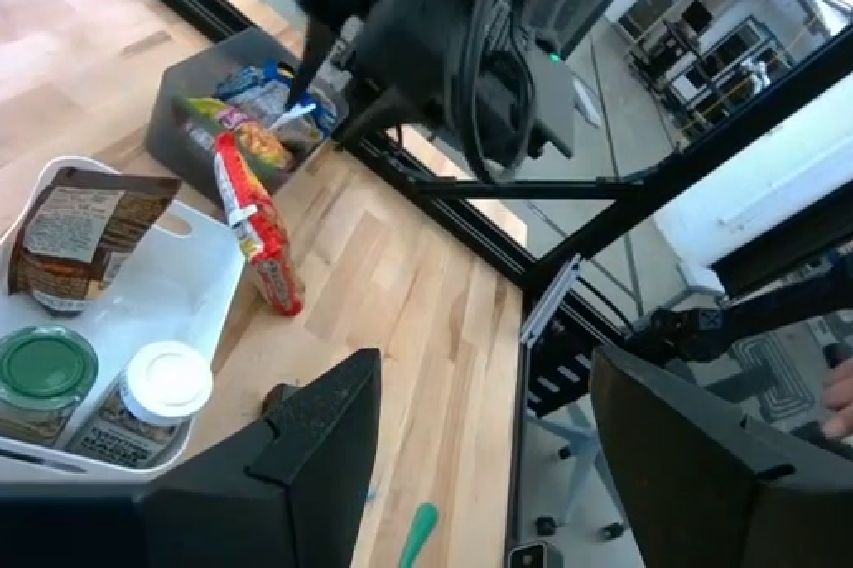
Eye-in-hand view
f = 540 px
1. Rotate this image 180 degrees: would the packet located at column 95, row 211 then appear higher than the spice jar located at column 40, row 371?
no
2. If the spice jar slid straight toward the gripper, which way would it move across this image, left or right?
right
